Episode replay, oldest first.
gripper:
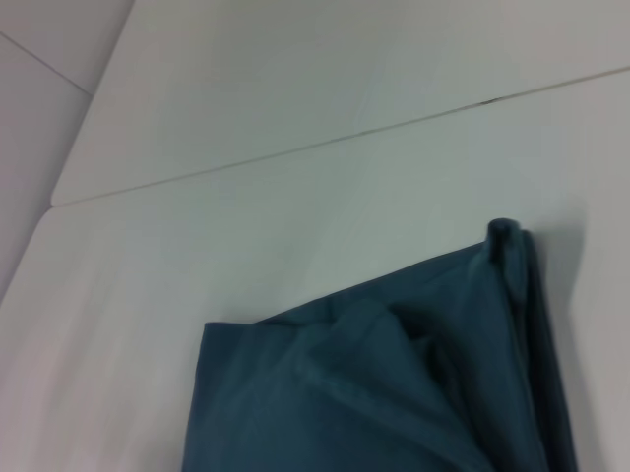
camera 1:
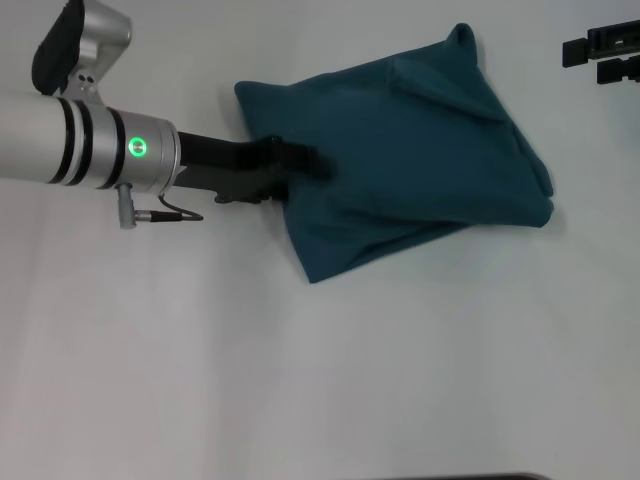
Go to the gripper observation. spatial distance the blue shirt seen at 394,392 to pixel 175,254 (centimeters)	32.9
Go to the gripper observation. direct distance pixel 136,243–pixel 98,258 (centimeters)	7.3
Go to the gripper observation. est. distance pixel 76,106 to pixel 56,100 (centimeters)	3.2
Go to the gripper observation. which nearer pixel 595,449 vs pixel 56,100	pixel 595,449
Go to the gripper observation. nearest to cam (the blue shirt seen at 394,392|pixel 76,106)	blue shirt seen at 394,392
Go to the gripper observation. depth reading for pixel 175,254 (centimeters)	61.1
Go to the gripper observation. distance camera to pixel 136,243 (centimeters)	67.4
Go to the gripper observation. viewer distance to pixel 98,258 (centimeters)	71.6
